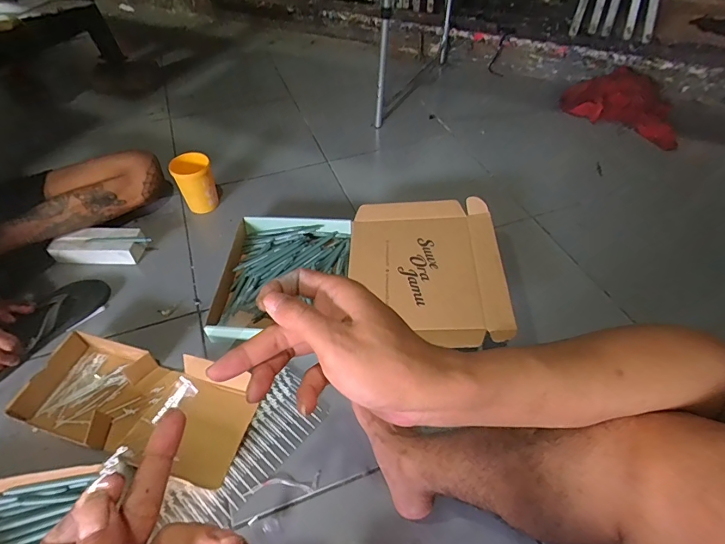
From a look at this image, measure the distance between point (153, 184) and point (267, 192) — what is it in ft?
0.888

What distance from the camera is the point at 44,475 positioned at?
1.997ft

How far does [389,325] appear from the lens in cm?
25.1

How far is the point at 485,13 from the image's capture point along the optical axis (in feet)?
5.352

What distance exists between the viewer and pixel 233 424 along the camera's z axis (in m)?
0.671

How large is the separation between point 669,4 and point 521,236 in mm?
839

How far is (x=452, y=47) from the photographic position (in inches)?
58.09

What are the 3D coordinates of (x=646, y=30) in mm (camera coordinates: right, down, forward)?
(848, -723, 1228)

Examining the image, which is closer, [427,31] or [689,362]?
[689,362]

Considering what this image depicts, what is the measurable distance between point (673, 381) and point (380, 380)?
20.7cm

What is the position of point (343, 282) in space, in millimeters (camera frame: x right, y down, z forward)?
(-13, 7, 272)

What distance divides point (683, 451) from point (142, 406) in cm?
73.3

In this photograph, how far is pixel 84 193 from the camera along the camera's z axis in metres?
0.903

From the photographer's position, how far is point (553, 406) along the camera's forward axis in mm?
269

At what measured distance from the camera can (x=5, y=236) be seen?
0.837m

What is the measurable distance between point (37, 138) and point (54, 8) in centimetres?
41.3

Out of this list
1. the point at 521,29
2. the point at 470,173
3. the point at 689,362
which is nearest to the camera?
the point at 689,362

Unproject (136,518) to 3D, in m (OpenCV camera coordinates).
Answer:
(-0.113, 0.123, 0.205)

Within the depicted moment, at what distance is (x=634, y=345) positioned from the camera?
294 millimetres

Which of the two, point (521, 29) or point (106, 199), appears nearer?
point (106, 199)

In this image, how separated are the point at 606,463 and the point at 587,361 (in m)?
0.074

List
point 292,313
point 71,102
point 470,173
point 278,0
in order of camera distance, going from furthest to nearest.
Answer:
point 278,0 → point 71,102 → point 470,173 → point 292,313

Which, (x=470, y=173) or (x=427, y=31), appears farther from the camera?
(x=427, y=31)
